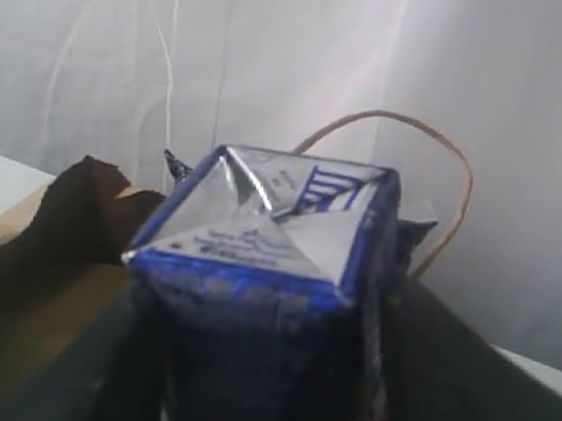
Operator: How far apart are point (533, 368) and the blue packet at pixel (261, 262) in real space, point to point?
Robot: 516 millimetres.
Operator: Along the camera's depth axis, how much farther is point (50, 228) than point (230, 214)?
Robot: 138 millimetres.
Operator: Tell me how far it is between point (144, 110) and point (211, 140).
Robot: 77 millimetres.
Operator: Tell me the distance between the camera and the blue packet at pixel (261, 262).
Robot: 104 millimetres.
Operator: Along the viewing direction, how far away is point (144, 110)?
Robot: 676 millimetres.
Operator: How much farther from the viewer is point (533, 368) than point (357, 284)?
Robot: 462 millimetres.
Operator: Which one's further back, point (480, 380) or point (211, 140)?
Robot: Point (211, 140).
